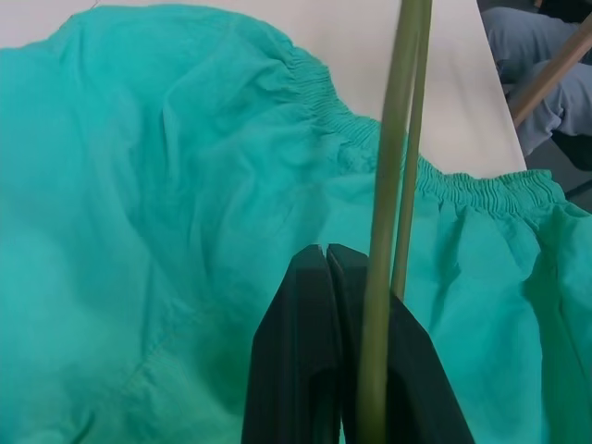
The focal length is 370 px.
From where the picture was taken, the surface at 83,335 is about 15.6 centimetres away.
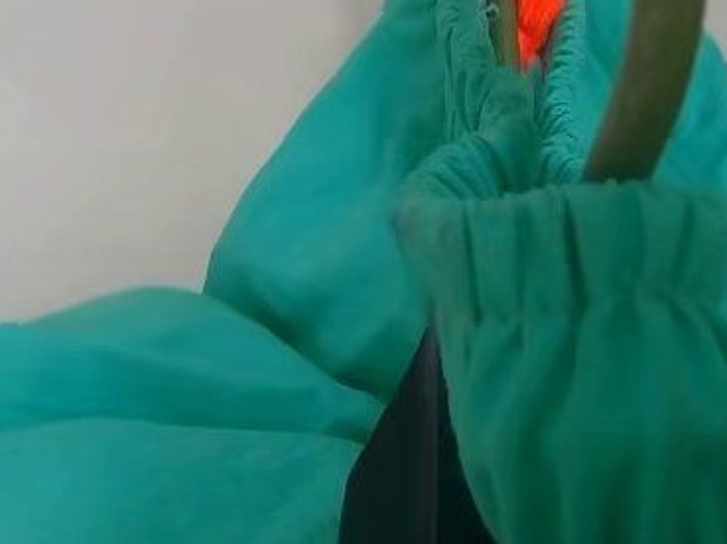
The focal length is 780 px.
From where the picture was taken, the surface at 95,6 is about 32.5 centimetres away.
